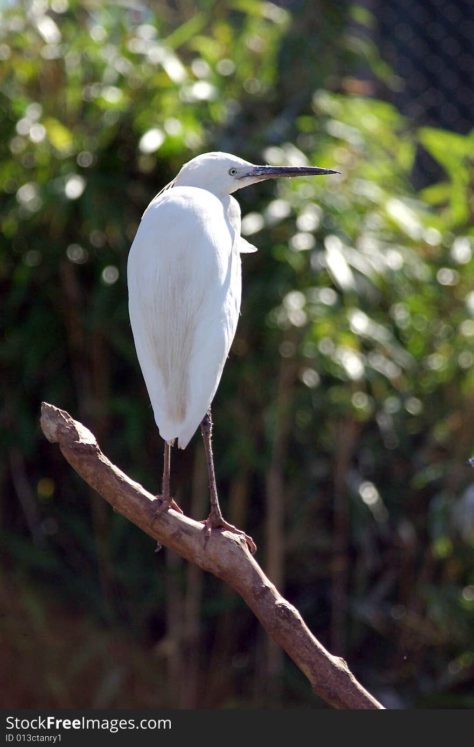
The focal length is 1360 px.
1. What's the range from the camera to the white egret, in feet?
4.5 ft
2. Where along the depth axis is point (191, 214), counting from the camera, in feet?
4.5 ft
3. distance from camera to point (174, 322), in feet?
4.5 ft
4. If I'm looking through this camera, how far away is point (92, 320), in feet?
6.4 ft
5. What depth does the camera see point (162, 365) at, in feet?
4.5 ft
